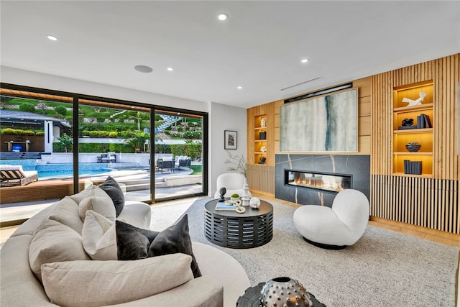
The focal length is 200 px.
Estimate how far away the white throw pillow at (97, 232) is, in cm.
108.2
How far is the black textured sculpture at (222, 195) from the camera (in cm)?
328.7
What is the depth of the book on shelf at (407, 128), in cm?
343.2
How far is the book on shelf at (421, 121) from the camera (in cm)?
327.1
